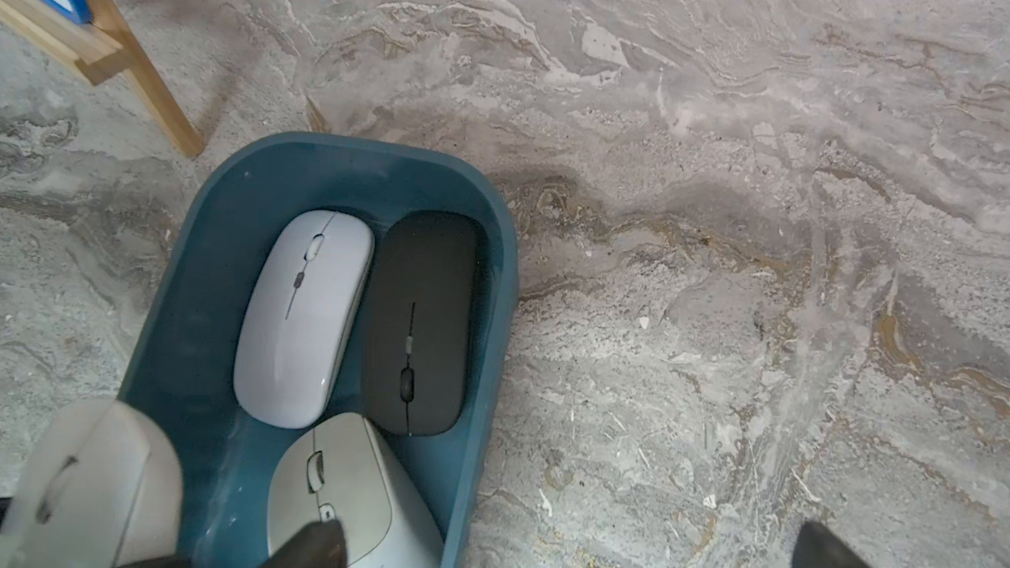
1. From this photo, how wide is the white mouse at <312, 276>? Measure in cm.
6 centimetres
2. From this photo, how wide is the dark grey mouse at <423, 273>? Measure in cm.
5 centimetres
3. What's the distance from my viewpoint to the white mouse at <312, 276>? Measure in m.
0.27 metres
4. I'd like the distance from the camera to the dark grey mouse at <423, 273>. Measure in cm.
26 centimetres
